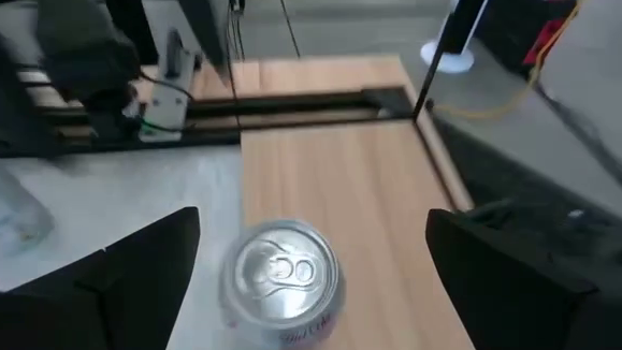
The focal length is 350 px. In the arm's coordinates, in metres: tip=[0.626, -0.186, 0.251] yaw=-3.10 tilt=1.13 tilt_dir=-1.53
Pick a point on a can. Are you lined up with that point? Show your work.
Can: pixel (281, 292)
Where the gripper would land, going straight down: (305, 311)
Error right in the image ~ -0.012 m
Error up in the image ~ 0.010 m
Image right, in the arm's axes = (cos(yaw), sin(yaw)) = (cos(-3.10), sin(-3.10)) = (-0.999, -0.042)
Image up, in the arm's axes = (-sin(yaw), cos(yaw)) = (0.042, -0.999)
Move = error right * image right + error up * image up = -0.012 * (-0.999, -0.042) + 0.010 * (0.042, -0.999) = (0.012, -0.009) m
New position = tip + move = (0.626, -0.186) + (0.012, -0.009) = (0.638, -0.195) m
Distance to move = sqrt(0.012**2 + (-0.009)**2) = 0.015 m
Lined up (within 0.02 m)? 0.015 < 0.02, so yes
